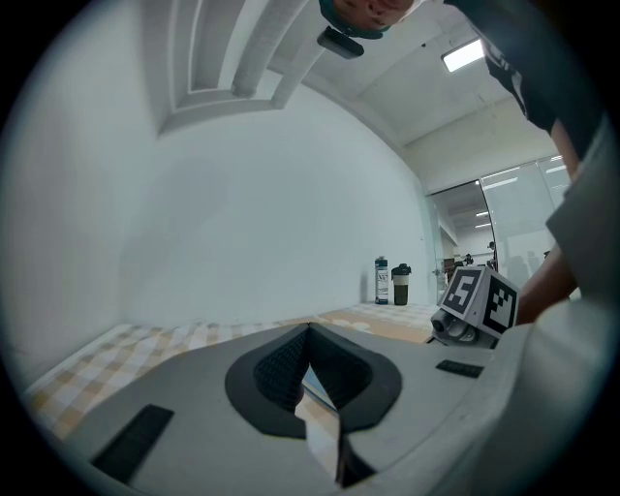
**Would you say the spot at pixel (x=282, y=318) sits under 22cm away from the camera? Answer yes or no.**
no

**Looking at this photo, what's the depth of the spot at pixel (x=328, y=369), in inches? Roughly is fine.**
Its depth is about 3in.

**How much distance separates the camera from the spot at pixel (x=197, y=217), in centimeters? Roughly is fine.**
I'd estimate 41cm.

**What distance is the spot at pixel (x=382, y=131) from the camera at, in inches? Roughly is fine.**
Around 72in.

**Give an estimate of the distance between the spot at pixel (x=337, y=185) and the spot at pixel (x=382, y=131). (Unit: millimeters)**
Just about 2083mm.

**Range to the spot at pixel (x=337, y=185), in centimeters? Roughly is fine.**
I'd estimate 80cm.

